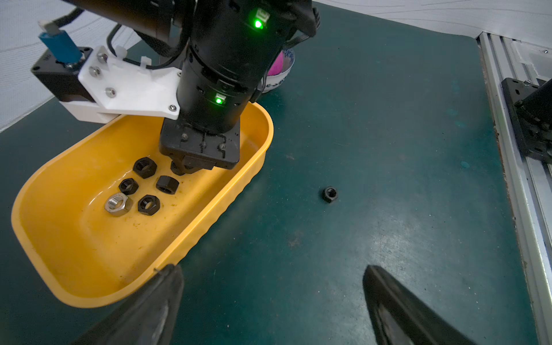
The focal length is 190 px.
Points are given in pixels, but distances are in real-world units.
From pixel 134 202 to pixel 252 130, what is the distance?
0.175 meters

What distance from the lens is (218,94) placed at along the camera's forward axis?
0.445ft

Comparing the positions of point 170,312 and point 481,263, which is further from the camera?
point 481,263

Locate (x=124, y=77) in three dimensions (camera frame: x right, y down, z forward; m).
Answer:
(-0.108, -0.061, 0.141)

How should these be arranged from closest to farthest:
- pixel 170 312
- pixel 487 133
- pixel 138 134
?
1. pixel 170 312
2. pixel 138 134
3. pixel 487 133

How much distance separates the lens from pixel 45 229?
18.2cm

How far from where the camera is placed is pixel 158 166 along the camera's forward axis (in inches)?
10.58

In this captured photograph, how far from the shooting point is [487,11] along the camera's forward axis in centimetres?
46.4

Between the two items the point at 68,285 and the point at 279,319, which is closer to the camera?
the point at 68,285

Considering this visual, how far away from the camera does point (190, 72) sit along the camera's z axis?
134mm

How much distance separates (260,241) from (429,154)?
289 mm

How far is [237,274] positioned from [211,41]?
20.3 centimetres

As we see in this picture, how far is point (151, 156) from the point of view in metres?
0.275

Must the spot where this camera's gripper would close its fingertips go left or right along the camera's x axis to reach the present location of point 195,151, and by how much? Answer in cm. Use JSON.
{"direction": "left", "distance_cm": 6.2}

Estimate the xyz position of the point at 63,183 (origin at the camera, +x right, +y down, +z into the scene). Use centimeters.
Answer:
(-22.7, 1.6, 20.8)

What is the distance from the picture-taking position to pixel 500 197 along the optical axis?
0.272m

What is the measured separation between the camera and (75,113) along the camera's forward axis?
0.139 m

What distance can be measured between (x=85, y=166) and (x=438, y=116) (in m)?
0.532

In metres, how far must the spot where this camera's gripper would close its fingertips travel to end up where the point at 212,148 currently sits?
0.106

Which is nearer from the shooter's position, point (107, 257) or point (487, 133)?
point (107, 257)

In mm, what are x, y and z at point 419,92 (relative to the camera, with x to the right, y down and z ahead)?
(287, -137, 377)

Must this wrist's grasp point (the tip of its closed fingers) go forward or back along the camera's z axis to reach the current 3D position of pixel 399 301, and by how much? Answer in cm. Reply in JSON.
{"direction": "back", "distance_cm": 2.4}

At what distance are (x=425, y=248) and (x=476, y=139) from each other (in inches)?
8.93

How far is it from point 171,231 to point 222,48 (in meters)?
0.199

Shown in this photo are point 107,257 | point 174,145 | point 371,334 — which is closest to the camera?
point 174,145

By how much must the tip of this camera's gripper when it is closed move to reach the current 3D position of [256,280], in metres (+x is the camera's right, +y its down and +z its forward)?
(-0.018, 0.063, 0.113)

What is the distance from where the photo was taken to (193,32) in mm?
121
